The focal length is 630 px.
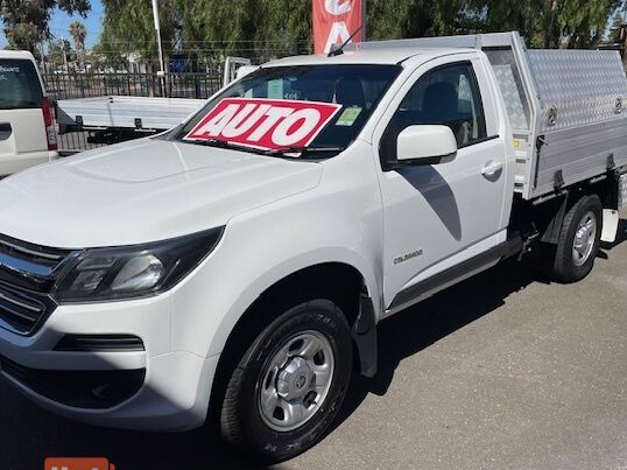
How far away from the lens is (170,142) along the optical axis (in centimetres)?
384

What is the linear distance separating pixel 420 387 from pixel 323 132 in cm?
162

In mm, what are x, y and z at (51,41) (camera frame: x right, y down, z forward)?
(-16027, -11844, 38584)

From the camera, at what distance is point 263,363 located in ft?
8.97

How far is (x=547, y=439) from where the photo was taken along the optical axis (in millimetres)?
3214

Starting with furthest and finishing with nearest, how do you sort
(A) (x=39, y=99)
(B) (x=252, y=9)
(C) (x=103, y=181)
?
1. (B) (x=252, y=9)
2. (A) (x=39, y=99)
3. (C) (x=103, y=181)

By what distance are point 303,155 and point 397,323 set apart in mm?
1981

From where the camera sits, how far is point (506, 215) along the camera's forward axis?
172 inches

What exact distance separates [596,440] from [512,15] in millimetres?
18515

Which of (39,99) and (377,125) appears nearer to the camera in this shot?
(377,125)

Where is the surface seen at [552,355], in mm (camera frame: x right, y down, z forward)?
(1591, 798, 4171)

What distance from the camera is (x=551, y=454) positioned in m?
3.09

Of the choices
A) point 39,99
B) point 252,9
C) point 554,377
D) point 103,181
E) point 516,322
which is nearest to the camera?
point 103,181

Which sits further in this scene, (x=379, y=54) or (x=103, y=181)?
(x=379, y=54)

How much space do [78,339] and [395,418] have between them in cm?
179

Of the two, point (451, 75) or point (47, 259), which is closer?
point (47, 259)

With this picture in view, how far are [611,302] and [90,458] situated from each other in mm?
4107

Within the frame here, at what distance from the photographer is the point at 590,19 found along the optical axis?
21278mm

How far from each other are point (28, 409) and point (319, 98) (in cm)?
242

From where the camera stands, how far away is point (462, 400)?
3594 millimetres

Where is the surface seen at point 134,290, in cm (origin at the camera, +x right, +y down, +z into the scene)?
(-68, 21, 239)

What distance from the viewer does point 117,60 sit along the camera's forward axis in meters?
19.2

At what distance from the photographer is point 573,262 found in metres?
5.37
